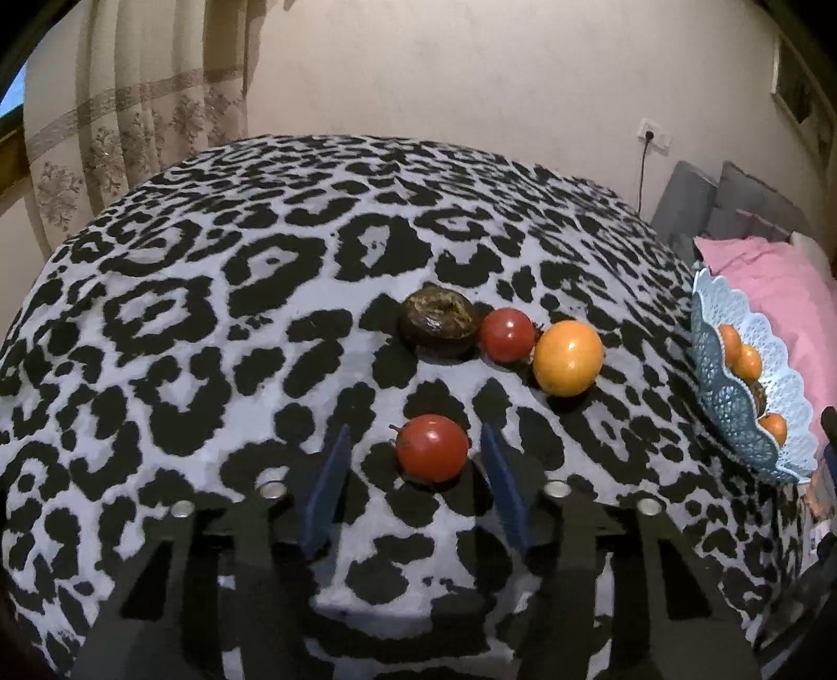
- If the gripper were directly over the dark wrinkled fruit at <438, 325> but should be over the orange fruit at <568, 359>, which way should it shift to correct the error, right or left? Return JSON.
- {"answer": "right"}
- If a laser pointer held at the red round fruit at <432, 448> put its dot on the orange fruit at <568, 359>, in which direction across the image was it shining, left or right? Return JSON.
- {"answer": "right"}
